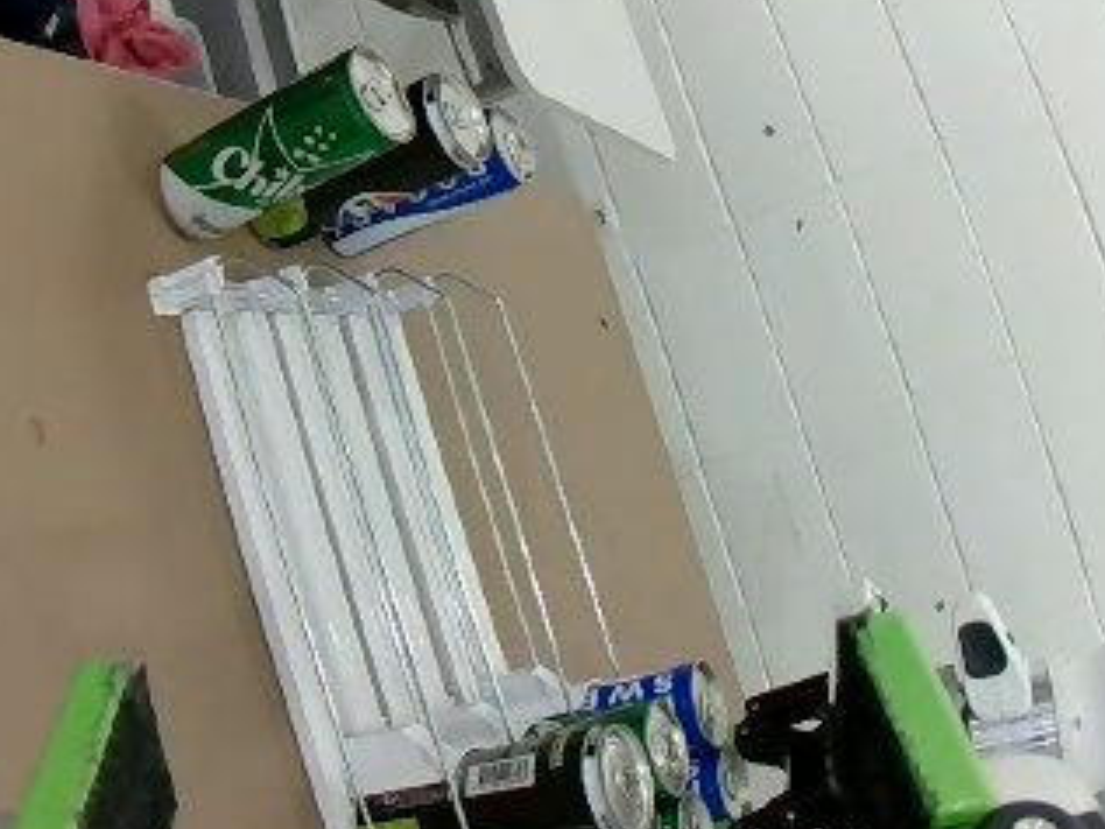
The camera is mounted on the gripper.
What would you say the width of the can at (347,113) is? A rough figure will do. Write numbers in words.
forty-seven millimetres

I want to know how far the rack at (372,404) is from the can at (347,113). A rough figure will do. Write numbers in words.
two hundred thirteen millimetres

